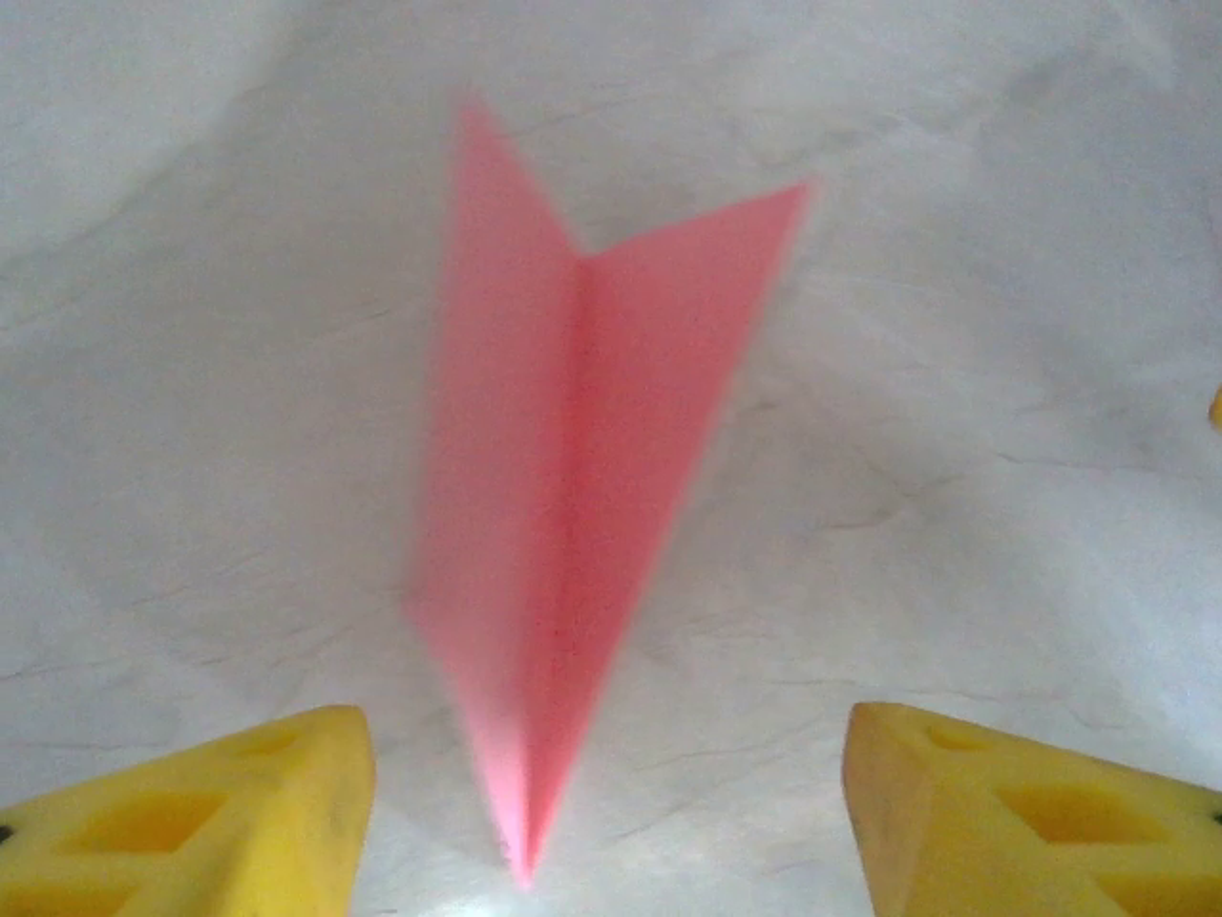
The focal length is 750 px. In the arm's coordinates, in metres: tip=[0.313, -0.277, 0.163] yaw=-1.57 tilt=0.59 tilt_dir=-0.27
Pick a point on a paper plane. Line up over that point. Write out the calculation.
Paper plane: pixel (573, 478)
Going straight down, the gripper lands at: (524, 624)
Gap right in the image ≈ 0.015 m
Gap up in the image ≈ 0.045 m
Image right, in the arm's axes = (cos(yaw), sin(yaw)) = (cos(-1.57), sin(-1.57)) = (0.001, -1.000)
Image up, in the arm's axes = (-sin(yaw), cos(yaw)) = (1.000, 0.001)
Move = gap right * image right + gap up * image up = 0.015 * (0.001, -1.000) + 0.045 * (1.000, 0.001) = (0.045, -0.015) m
Target = tip + move = (0.313, -0.277) + (0.045, -0.015) = (0.358, -0.292) m
Length of the move = sqrt(0.045^2 + (-0.015)^2) = 0.047 m
Lined up before moving (within 0.02 m)? 0.047 >= 0.02, so no
